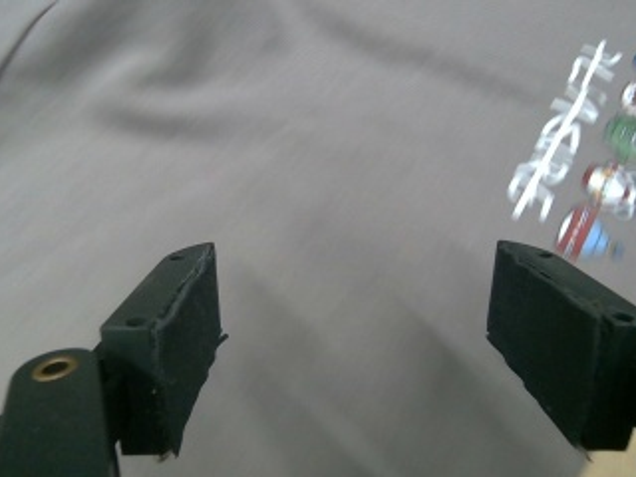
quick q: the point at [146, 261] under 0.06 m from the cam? No
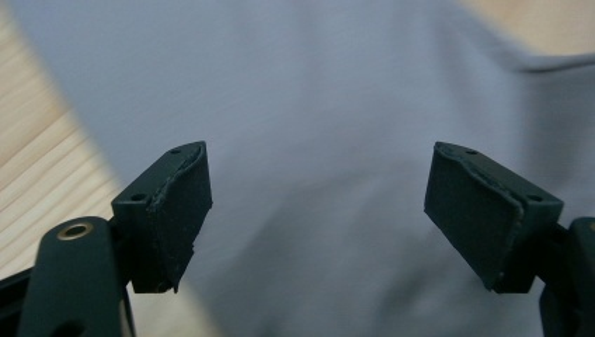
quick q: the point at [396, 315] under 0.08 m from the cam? No
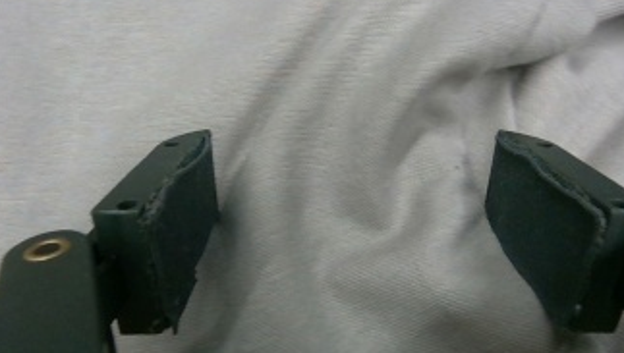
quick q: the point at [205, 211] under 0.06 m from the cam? No
